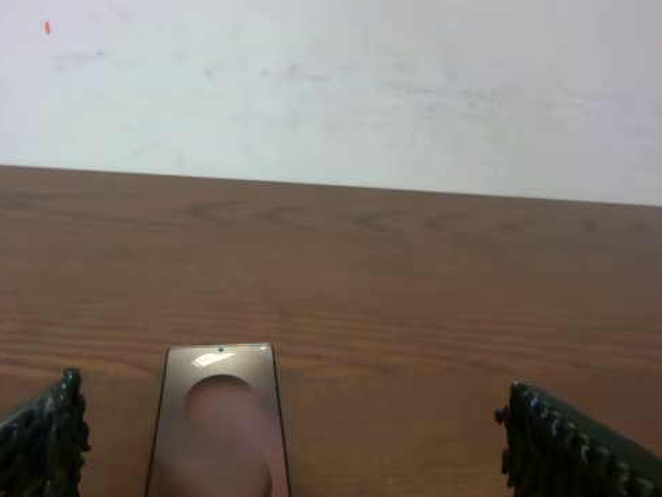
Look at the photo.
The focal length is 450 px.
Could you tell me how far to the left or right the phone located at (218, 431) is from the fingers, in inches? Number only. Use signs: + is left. 2.1
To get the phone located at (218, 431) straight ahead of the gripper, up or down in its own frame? down
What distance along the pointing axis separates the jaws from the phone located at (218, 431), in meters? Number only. 0.125
